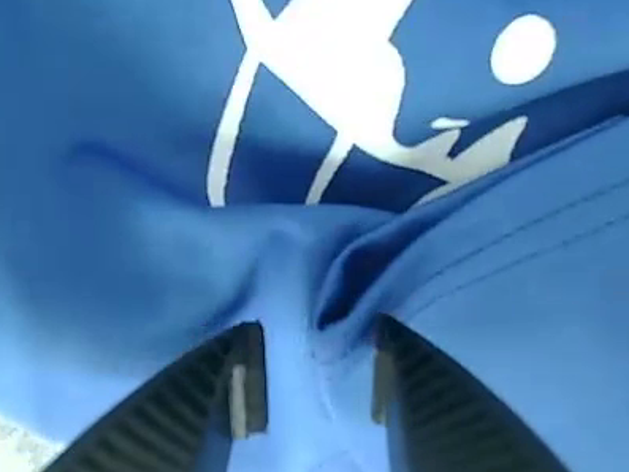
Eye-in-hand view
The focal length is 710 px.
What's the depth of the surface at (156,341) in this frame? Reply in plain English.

The camera sees the surface at (156,341) at a depth of 129 mm.

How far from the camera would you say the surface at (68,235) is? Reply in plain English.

The surface at (68,235) has a depth from the camera of 120 mm.

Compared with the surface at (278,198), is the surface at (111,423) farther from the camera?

No.

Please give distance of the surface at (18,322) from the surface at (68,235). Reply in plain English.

The direct distance between the surface at (18,322) and the surface at (68,235) works out to 17 mm.

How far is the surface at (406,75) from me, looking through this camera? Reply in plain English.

The distance between the lens and the surface at (406,75) is 125 mm.

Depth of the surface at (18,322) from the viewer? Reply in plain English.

The depth of the surface at (18,322) is 120 mm.

